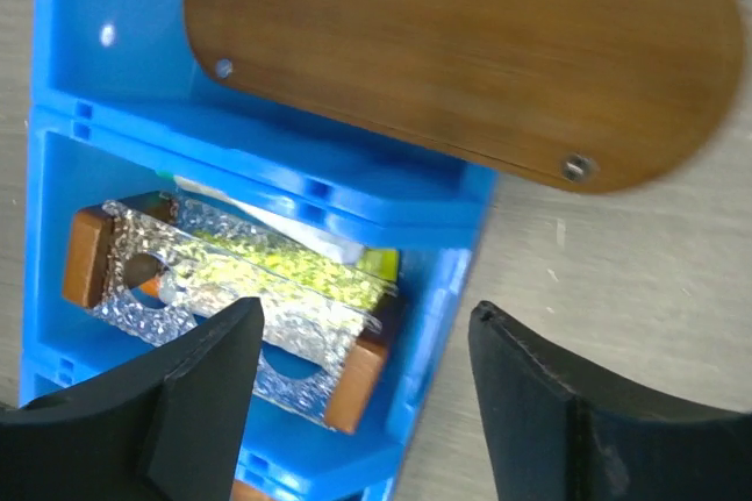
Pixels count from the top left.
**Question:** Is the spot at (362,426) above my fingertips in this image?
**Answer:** no

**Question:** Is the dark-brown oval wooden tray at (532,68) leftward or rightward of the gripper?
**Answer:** right

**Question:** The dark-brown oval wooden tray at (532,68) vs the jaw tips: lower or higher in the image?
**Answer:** higher

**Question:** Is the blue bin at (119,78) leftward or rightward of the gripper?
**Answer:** left

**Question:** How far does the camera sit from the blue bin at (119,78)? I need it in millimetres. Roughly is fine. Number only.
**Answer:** 291

